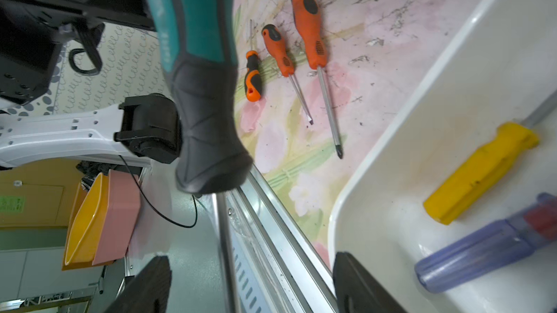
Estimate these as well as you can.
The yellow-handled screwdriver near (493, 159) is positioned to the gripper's right.
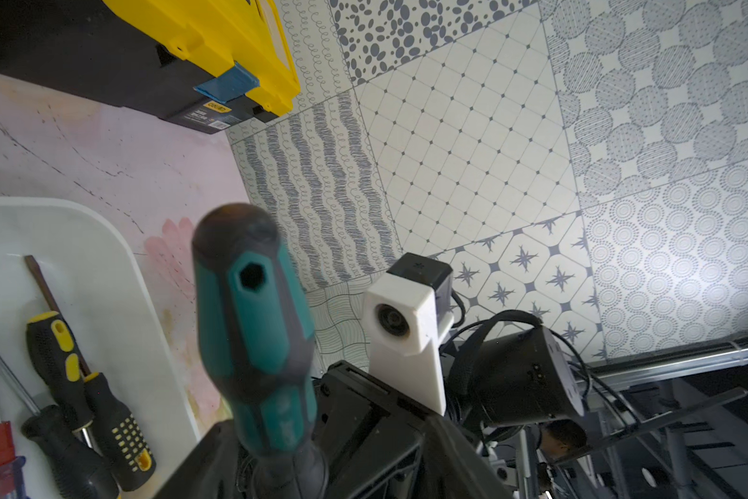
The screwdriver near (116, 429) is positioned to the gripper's left.
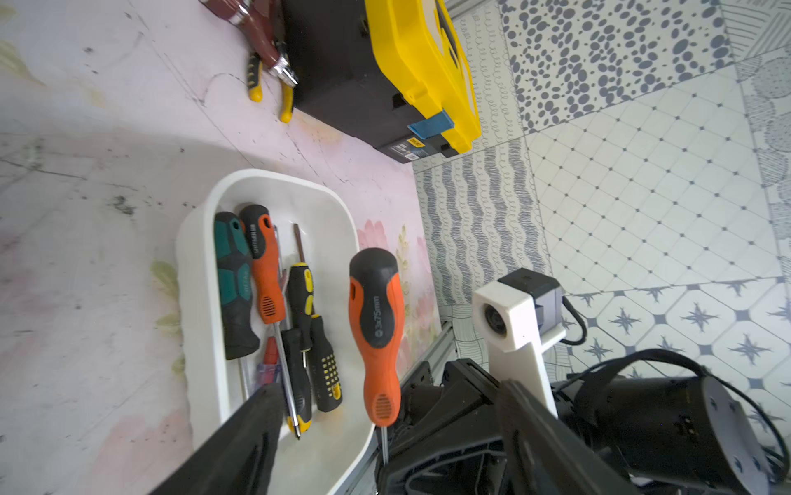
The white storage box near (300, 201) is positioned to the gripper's left.
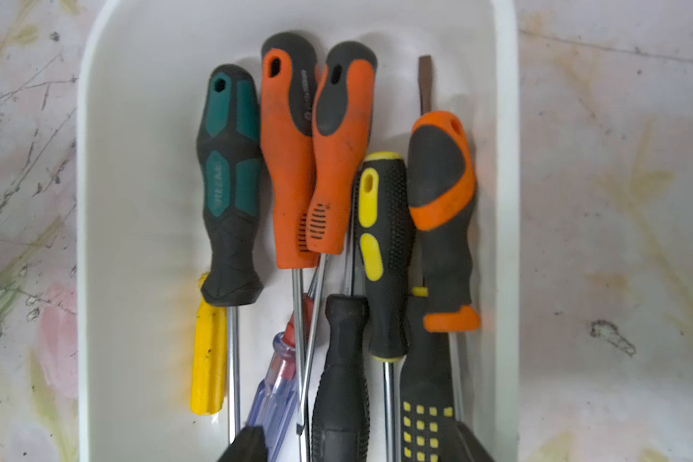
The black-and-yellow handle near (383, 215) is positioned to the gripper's right.
